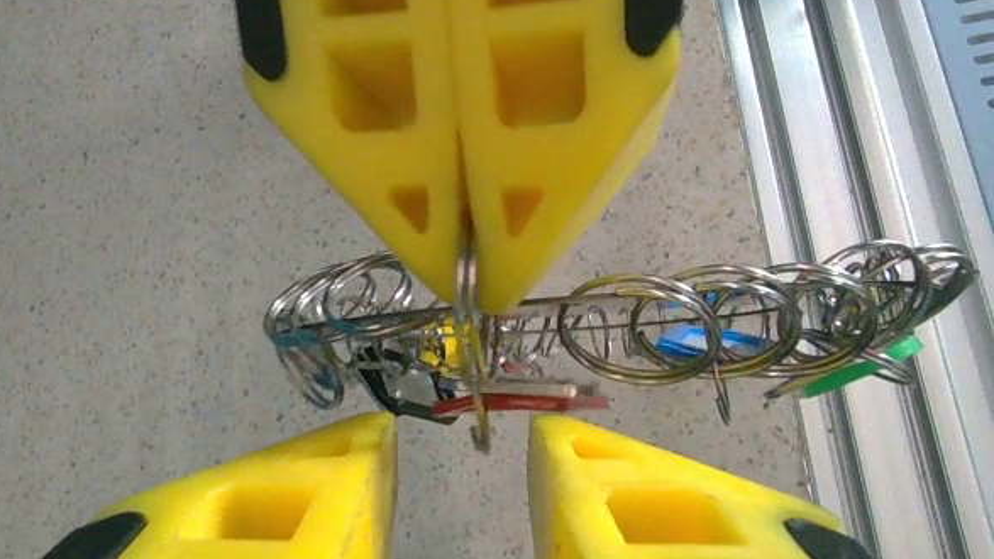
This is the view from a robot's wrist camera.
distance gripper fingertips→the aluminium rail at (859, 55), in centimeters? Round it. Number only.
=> 31
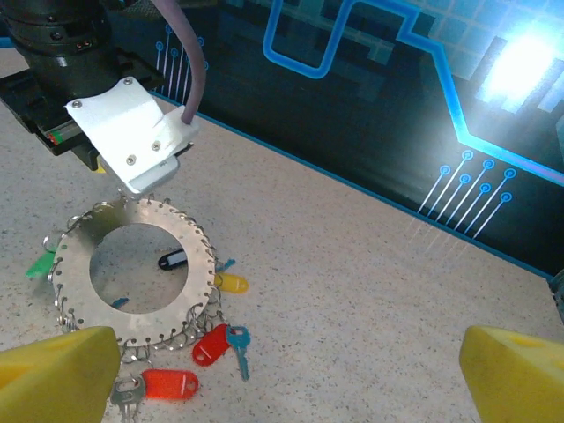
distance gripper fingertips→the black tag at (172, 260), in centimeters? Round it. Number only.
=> 30
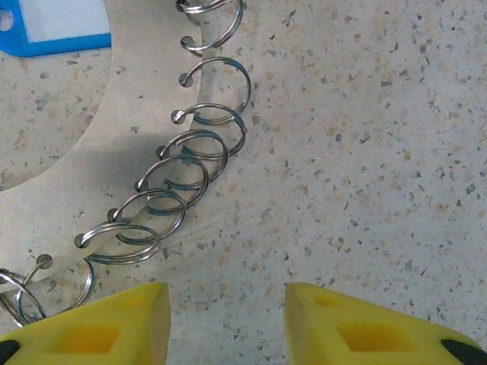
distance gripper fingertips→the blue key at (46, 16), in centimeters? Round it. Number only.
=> 10
